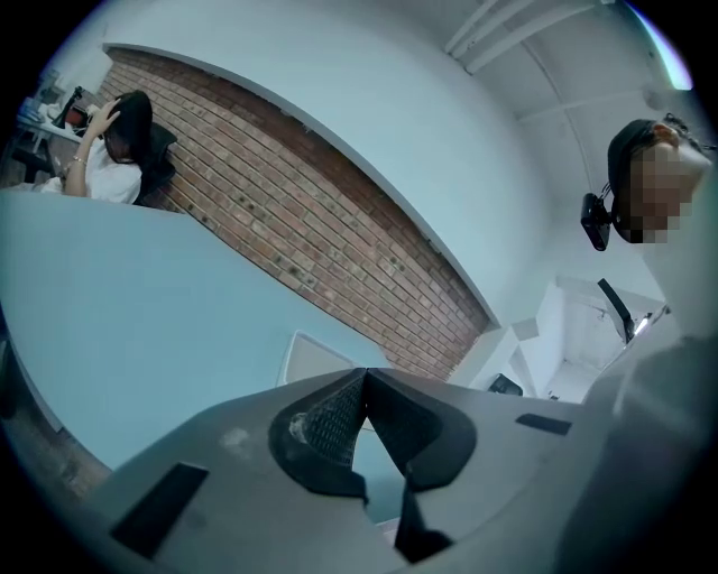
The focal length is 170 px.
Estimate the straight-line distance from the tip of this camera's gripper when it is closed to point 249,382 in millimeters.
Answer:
258

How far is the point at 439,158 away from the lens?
72.6 cm

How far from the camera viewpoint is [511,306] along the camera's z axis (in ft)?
3.913

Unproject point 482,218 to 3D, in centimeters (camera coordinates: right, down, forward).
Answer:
(76.3, -42.9, 89.0)

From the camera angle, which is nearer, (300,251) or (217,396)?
(217,396)

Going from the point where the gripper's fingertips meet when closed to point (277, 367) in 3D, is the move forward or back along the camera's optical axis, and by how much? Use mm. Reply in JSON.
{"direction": "forward", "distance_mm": 209}

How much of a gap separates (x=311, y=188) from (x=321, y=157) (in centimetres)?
17.2

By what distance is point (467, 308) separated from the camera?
47.08 inches

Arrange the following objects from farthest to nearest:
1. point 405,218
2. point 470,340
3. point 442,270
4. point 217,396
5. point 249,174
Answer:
point 470,340 → point 442,270 → point 405,218 → point 249,174 → point 217,396

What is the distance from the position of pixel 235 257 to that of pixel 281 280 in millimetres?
238

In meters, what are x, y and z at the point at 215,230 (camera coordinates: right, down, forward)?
(-0.684, -0.265, 0.637)

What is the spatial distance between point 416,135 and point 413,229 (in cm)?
50.7

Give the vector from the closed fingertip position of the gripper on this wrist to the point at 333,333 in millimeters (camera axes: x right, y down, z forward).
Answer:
(-123, 147, 590)

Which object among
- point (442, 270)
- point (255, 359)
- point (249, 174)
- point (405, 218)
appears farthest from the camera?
point (442, 270)

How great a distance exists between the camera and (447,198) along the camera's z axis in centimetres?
79.0

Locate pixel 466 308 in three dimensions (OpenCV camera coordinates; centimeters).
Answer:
(81.5, 17.5, 119.2)

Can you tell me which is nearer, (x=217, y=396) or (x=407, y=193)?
(x=217, y=396)

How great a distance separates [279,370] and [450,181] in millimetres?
1094

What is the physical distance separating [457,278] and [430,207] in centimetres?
56.8

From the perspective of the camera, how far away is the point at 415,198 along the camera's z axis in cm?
74.3

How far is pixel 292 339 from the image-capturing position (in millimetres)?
402

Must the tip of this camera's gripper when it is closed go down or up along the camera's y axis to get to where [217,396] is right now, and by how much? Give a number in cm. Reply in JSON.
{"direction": "down", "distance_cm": 10.3}

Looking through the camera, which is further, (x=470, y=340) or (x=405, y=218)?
(x=470, y=340)

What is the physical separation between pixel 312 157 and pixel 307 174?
0.304ft

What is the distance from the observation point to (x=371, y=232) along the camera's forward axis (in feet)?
2.819

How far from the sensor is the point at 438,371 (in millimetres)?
1267

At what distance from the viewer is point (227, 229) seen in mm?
653
